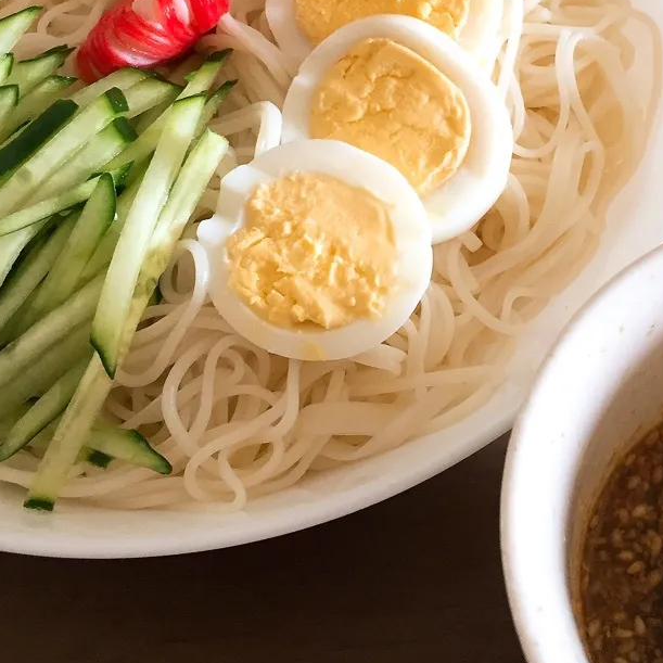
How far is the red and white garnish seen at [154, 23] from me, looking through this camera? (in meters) ~0.256 m
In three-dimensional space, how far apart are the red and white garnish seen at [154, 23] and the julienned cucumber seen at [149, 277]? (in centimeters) ~4.8 cm
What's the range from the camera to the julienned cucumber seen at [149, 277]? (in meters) ~0.240 m
